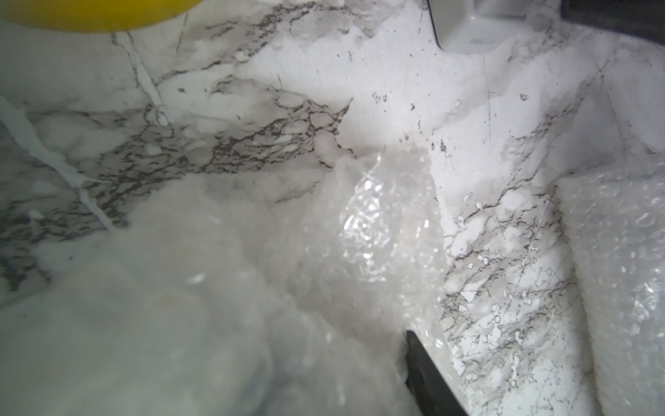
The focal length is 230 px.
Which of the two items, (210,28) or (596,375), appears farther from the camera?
(596,375)

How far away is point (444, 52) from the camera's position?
0.15 meters

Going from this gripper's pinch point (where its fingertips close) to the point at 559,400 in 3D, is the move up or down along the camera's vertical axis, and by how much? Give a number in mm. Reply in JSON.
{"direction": "down", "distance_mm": 86}

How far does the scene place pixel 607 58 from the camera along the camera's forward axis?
0.20 metres

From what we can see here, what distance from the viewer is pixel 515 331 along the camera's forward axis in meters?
0.16

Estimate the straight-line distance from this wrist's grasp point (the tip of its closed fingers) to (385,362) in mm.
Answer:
25

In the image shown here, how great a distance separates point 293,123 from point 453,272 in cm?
12.8

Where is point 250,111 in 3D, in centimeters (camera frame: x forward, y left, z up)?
(11.2, 4.2, 4.5)

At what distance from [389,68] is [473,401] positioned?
8.08 inches

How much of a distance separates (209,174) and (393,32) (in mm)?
126

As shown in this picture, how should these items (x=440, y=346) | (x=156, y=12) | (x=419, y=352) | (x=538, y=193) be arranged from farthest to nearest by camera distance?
(x=538, y=193) > (x=440, y=346) > (x=156, y=12) > (x=419, y=352)

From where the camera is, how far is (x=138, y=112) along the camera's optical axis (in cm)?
9.9

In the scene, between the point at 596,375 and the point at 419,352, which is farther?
the point at 596,375

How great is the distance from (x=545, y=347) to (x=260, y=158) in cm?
23.5

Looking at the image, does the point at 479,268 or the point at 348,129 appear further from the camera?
the point at 479,268

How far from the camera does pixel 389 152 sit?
0.440 ft

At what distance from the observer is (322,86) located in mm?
122

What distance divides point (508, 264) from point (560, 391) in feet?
0.37

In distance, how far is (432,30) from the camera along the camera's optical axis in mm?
143

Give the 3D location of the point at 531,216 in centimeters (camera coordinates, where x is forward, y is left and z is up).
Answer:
(16.9, -14.1, -0.3)

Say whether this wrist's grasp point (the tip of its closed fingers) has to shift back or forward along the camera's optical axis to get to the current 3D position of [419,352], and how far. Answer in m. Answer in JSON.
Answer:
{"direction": "back", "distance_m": 0.020}

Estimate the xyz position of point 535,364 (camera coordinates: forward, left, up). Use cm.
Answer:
(17.0, -14.6, -10.5)

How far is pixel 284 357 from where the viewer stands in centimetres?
7.5

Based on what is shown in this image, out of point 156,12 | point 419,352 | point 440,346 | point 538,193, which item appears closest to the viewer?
point 419,352

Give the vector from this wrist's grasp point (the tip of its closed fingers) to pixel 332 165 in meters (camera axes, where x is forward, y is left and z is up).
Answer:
(0.029, 0.003, 0.073)

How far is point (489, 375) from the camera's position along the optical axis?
15.7 cm

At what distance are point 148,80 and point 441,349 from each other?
20.2 cm
